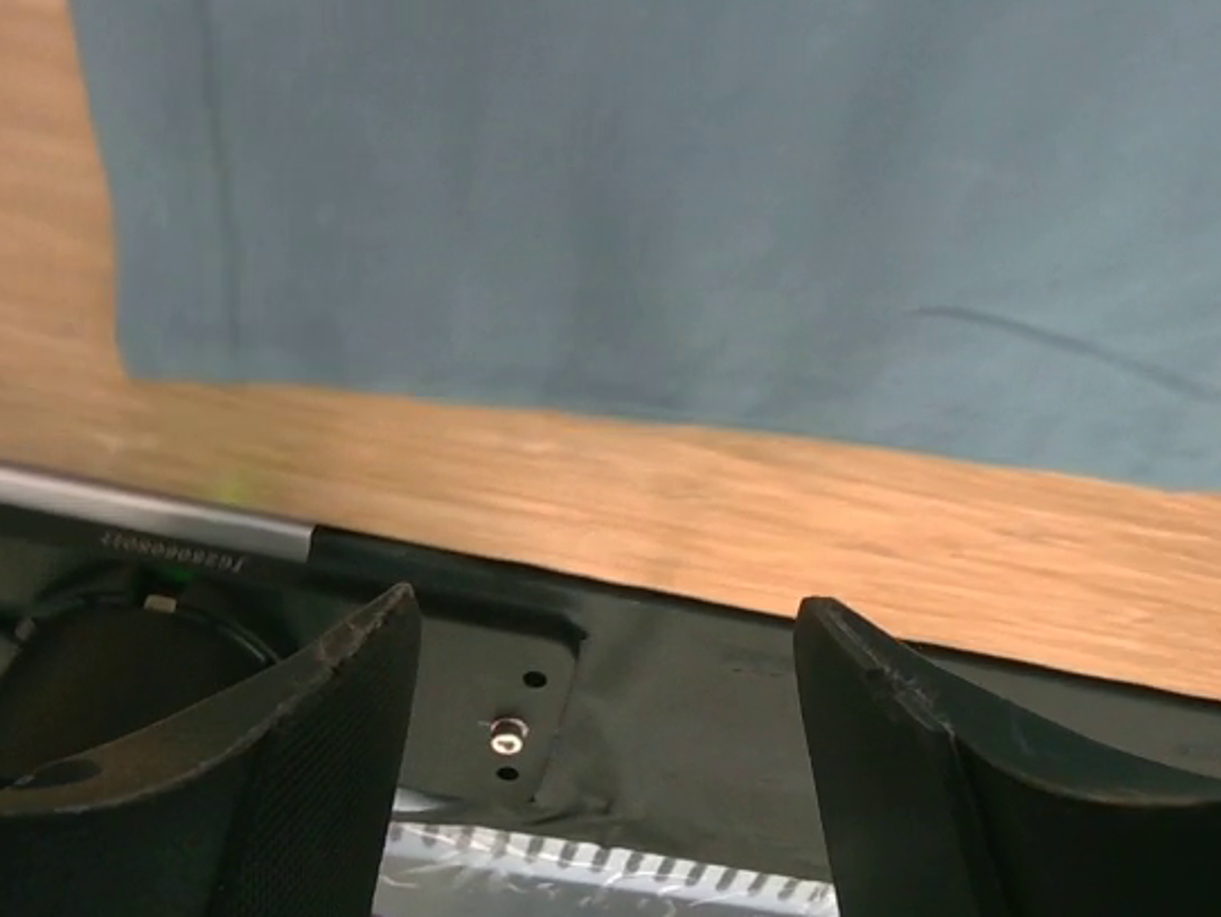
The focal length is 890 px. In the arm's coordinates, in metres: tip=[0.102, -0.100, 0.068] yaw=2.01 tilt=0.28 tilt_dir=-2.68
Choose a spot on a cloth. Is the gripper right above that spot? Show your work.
Cloth: pixel (1019, 212)
Going straight down, the gripper lands at: (617, 444)
Gap right in the picture ≈ 0.077 m
Gap up in the picture ≈ 0.052 m
Picture right, in the arm's axes = (cos(yaw), sin(yaw)) = (cos(2.01), sin(2.01)) = (-0.425, 0.905)
Picture up, in the arm's axes = (-sin(yaw), cos(yaw)) = (-0.905, -0.425)
Move = gap right × picture right + gap up × picture up = 0.077 × (-0.425, 0.905) + 0.052 × (-0.905, -0.425) = (-0.080, 0.048) m
New position = tip + move = (0.102, -0.100) + (-0.080, 0.048) = (0.022, -0.052) m
Length of the move = √((-0.080)² + 0.048²) = 0.093 m
Lined up (within 0.02 m)? 0.093 ≥ 0.02, so no
